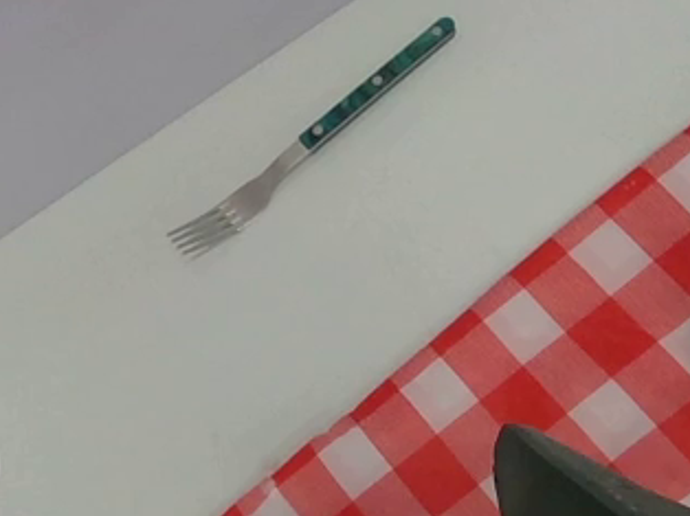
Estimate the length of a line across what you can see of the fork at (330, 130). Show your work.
True size ≈ 21.6 cm
Edges: (181, 250), (456, 31)
Size in the image = √((456 − 181)² + (250 − 31)²) = 352 px
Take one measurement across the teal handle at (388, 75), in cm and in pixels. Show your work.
True size ≈ 11.6 cm
Edges: (304, 146), (452, 22)
Size in the image = √((452 − 304)² + (146 − 22)²) = 193 px
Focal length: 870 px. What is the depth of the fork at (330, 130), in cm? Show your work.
Distance = focal length × true size / size in the image = 870 × 21.6 / 352 = 53.4 cm
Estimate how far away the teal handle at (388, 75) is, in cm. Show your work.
Distance = focal length × true size / size in the image = 870 × 11.6 / 193 = 52.3 cm
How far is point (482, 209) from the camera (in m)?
0.491
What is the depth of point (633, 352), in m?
0.439
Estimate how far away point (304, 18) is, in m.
0.552
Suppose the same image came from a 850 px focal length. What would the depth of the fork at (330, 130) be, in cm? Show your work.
Distance = focal length × true size / size in the image = 850 × 21.6 / 352 = 52.2 cm
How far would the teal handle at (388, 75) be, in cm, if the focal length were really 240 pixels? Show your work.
Distance = focal length × true size / size in the image = 240 × 11.6 / 193 = 14.4 cm
